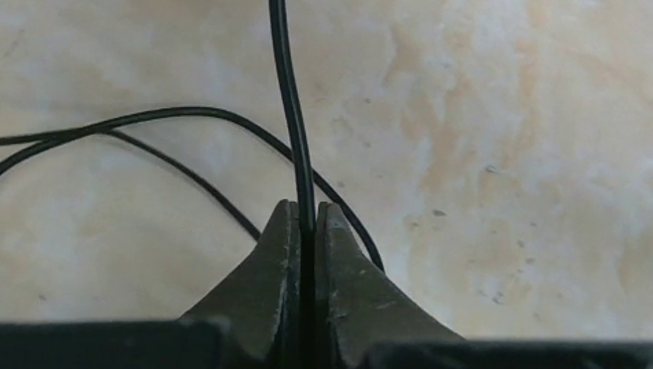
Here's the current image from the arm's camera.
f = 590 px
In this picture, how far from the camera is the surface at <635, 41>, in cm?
About 26.8 centimeters.
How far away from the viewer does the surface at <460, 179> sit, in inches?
9.6 inches.
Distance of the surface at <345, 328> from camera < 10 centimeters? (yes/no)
yes
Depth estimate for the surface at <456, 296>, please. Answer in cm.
23.7 centimeters, roughly.
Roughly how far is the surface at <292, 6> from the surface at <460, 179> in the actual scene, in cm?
That's roughly 9.8 centimeters.
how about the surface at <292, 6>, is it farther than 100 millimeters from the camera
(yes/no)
yes
